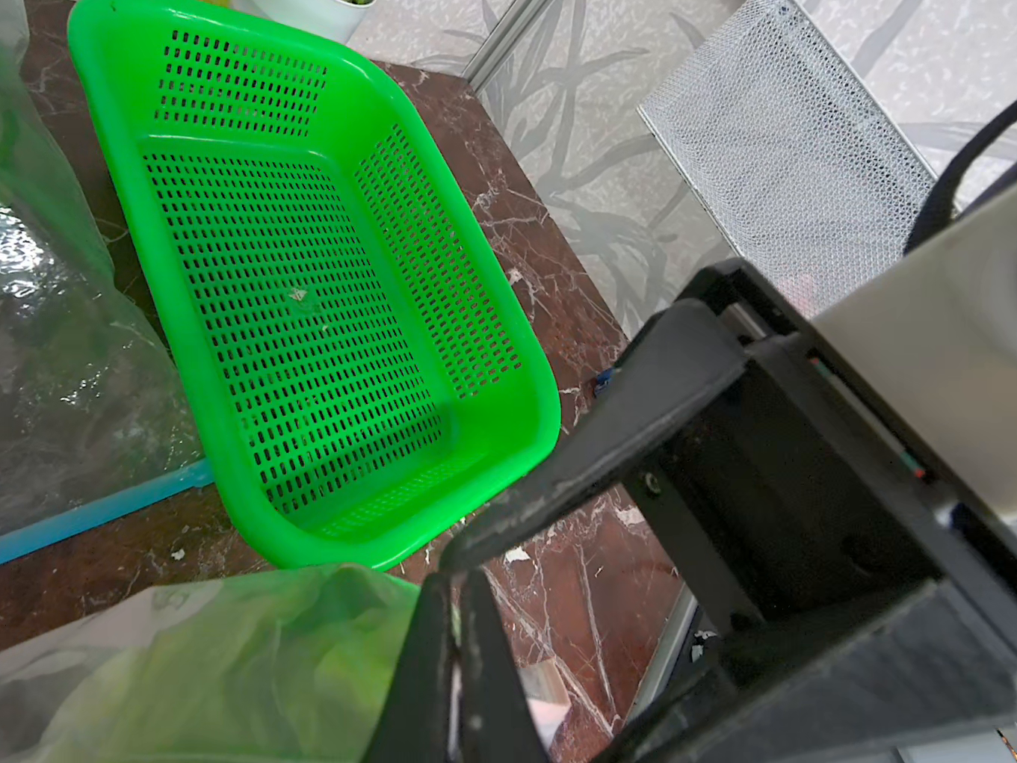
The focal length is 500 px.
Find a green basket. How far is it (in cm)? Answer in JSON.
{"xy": [369, 382], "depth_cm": 41.0}
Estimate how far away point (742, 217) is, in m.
0.652
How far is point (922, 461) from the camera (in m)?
0.107
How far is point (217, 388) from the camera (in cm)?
24.1
